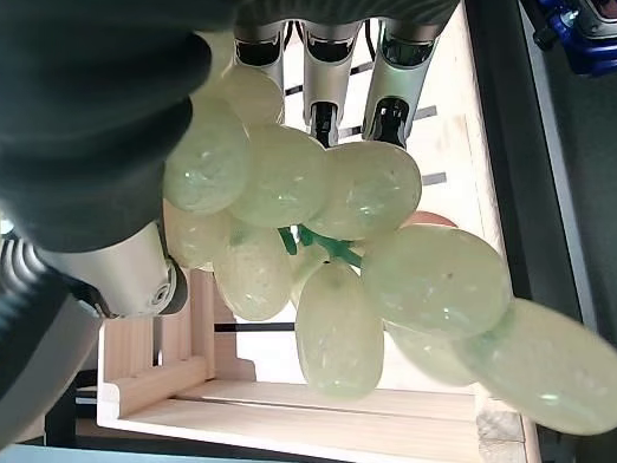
Is the spot at pixel (x=65, y=373) farther from the camera than the spot at pixel (x=71, y=149), or is it the other way around?
=> the spot at pixel (x=65, y=373)
Would the spot at pixel (x=0, y=375) be more than 60 mm from the camera in this shot? Return a boolean.
=> true
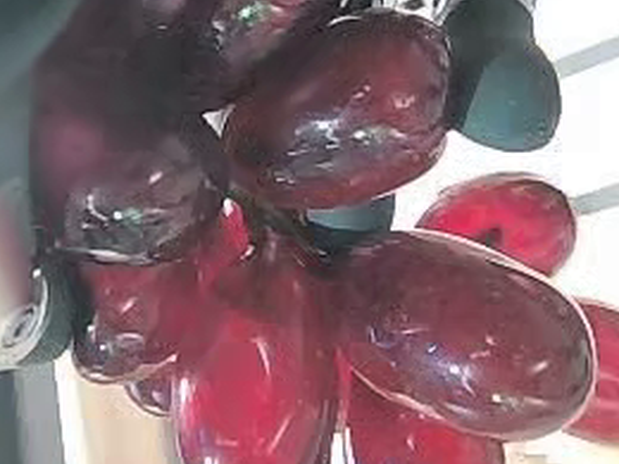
Would the spot at pixel (x=65, y=253) be more than 50 mm from the camera in this shot? Return a boolean.
=> true
